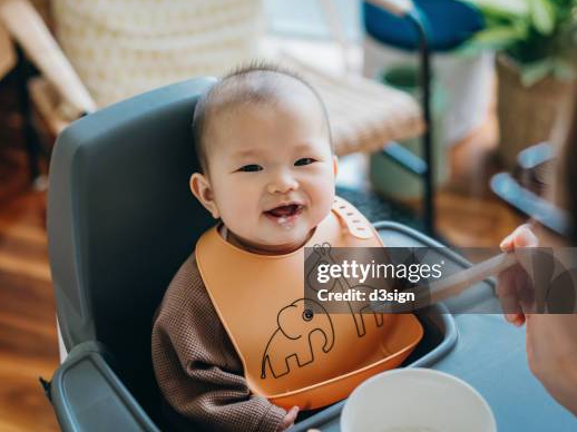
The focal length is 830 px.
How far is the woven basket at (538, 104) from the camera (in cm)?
238.5
